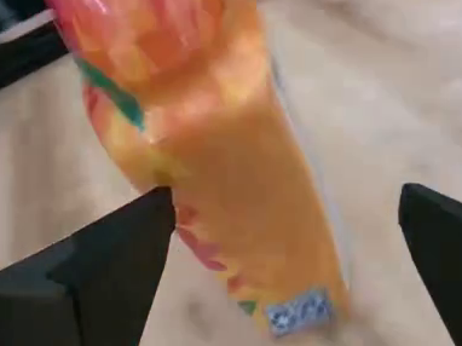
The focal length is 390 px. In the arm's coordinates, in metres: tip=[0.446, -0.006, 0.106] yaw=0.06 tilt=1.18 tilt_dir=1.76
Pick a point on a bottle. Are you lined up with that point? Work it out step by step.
Bottle: pixel (211, 131)
Where the gripper would land if lowered straight down: (343, 335)
Error right in the image ~ -0.013 m
Error up in the image ~ 0.010 m
Image right, in the arm's axes = (cos(yaw), sin(yaw)) = (cos(0.06), sin(0.06)) = (0.998, 0.060)
Image up, in the arm's axes = (-sin(yaw), cos(yaw)) = (-0.060, 0.998)
Move = error right * image right + error up * image up = -0.013 * (0.998, 0.060) + 0.010 * (-0.060, 0.998) = (-0.014, 0.009) m
New position = tip + move = (0.446, -0.006) + (-0.014, 0.009) = (0.432, 0.003) m
Distance to move = sqrt((-0.014)**2 + 0.009**2) = 0.017 m
Lined up (within 0.02 m)? 0.017 < 0.02, so yes
